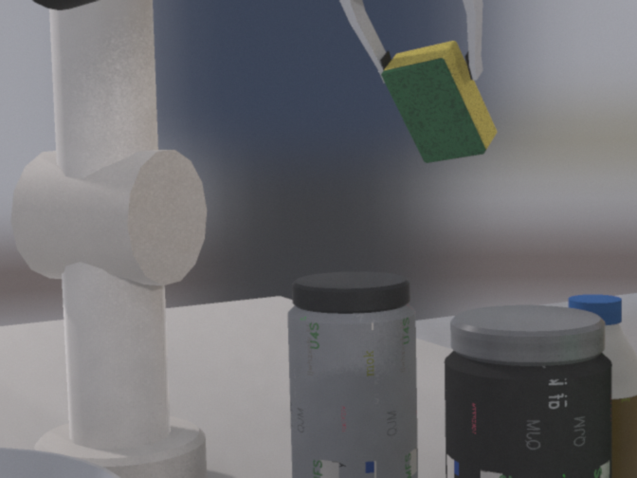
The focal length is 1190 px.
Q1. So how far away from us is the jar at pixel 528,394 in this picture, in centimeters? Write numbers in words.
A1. Fifty centimetres

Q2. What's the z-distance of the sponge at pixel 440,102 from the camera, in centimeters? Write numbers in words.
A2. One hundred twenty centimetres

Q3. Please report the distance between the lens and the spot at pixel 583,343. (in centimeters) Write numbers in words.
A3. Fifty-one centimetres

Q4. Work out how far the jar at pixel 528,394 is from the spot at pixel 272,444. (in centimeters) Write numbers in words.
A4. Thirty-nine centimetres

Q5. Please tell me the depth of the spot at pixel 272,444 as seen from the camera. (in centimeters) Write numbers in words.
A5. Eighty-six centimetres

